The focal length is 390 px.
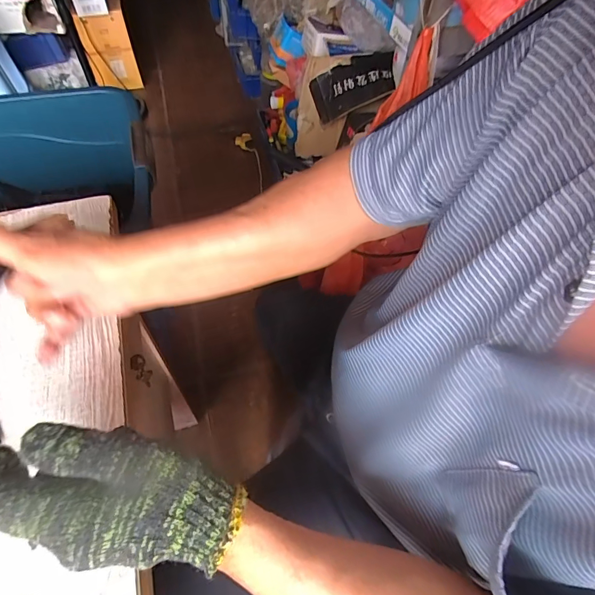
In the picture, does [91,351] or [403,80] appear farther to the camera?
[403,80]

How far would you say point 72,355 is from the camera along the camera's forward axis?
14.34 inches

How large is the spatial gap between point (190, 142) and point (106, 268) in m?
1.722

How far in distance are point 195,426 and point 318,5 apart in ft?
3.979

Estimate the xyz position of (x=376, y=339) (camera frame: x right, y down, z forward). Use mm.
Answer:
(65, 35, 324)

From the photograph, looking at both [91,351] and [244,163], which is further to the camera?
[244,163]

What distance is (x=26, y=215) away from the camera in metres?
0.467

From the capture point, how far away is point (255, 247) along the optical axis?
335mm

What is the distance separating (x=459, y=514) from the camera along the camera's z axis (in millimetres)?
285

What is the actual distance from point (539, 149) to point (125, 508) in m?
0.313

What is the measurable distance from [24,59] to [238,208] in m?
2.261

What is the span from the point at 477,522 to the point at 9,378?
40.0cm

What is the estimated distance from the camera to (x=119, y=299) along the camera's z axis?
31.5 cm

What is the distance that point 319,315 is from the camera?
1146 millimetres

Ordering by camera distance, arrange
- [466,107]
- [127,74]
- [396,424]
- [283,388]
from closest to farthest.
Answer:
1. [466,107]
2. [396,424]
3. [283,388]
4. [127,74]

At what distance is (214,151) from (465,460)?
1.876 metres

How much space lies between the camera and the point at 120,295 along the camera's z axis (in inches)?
12.30

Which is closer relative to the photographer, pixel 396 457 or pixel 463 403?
pixel 463 403

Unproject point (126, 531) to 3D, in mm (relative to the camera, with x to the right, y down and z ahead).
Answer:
(-98, 135, 226)

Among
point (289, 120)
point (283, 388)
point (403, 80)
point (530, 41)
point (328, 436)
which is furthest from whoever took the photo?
point (289, 120)

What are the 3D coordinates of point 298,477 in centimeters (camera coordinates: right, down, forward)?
(0.1, 22.7, 49.3)

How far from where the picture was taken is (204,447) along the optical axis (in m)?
1.053

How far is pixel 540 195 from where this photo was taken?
0.724ft
